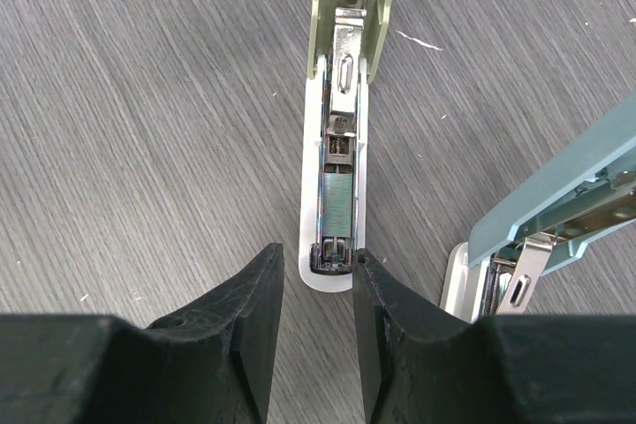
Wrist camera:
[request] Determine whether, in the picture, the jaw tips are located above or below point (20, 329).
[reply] above
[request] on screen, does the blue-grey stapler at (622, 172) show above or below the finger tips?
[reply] above
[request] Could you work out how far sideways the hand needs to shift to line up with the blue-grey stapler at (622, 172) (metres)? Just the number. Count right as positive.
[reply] 0.082
